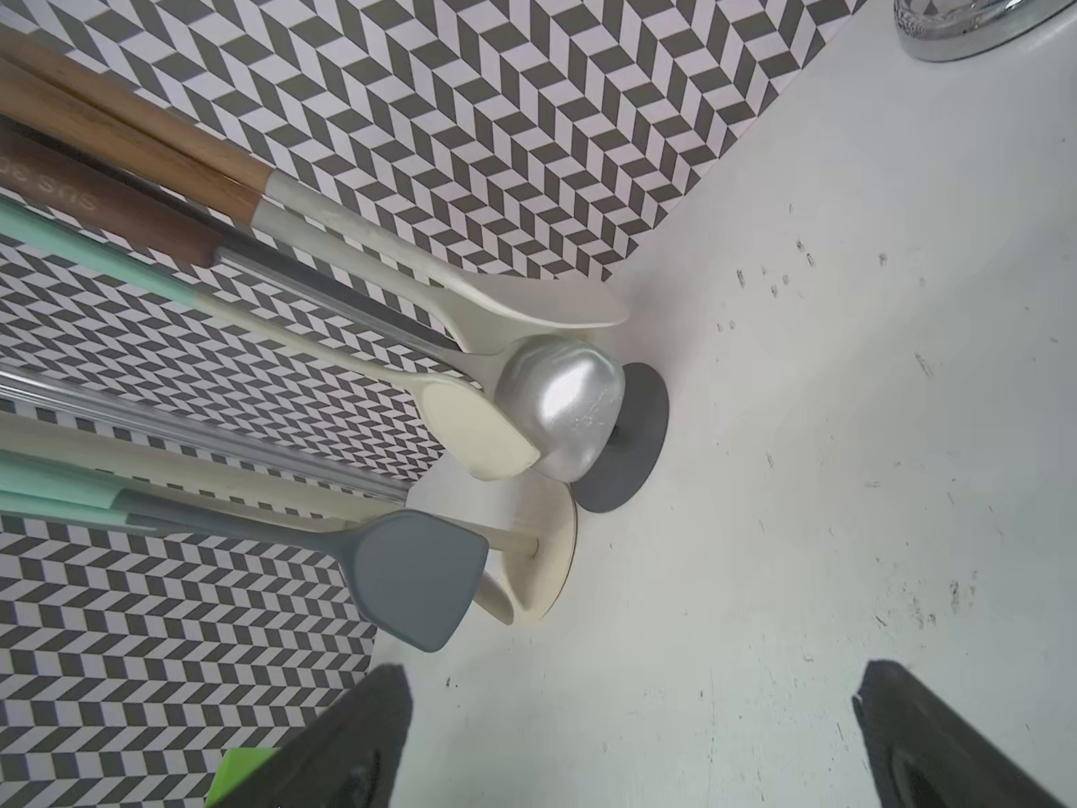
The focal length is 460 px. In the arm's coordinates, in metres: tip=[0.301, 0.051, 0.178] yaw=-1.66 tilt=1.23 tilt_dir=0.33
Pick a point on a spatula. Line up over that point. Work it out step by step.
Spatula: pixel (467, 423)
Where the gripper would land: (928, 705)
Error right in the image ~ -0.185 m
Error up in the image ~ 0.155 m
Image right, in the arm's axes = (cos(yaw), sin(yaw)) = (cos(-1.66), sin(-1.66)) = (-0.089, -0.996)
Image up, in the arm's axes = (-sin(yaw), cos(yaw)) = (0.996, -0.089)
Move = error right * image right + error up * image up = -0.185 * (-0.089, -0.996) + 0.155 * (0.996, -0.089) = (0.171, 0.170) m
New position = tip + move = (0.301, 0.051) + (0.171, 0.170) = (0.472, 0.221) m
Length of the move = sqrt(0.171**2 + 0.170**2) = 0.241 m
Lined up before moving (within 0.02 m)? 0.241 >= 0.02, so no
